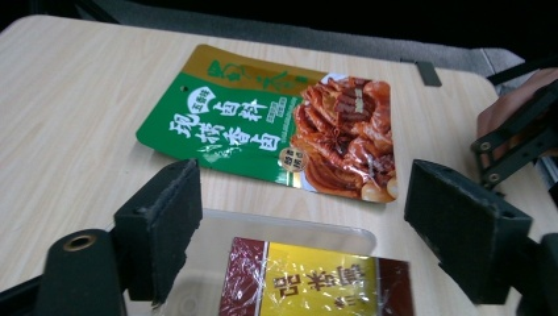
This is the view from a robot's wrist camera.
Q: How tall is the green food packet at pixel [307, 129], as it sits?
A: Approx. 2.0cm.
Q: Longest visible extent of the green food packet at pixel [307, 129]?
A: Approx. 22.4cm.
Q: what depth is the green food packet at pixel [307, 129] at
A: Approx. 27.0cm.
